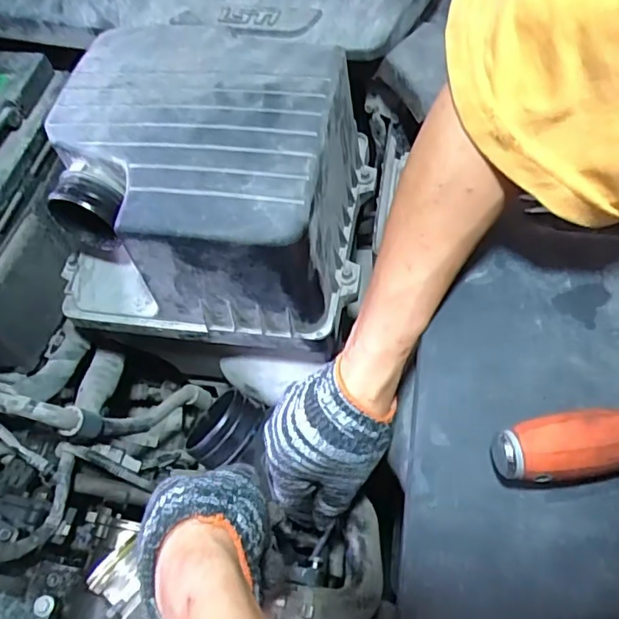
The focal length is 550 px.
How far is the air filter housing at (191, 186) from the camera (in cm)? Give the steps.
Opposite edges: (51, 195), (369, 195)
Actual size ≈ 28.0 cm
Size in the image = 369 - 51 = 318 px
Depth = focal length * actual size / size in the image = 550 * 28.0 / 318 = 48.4 cm
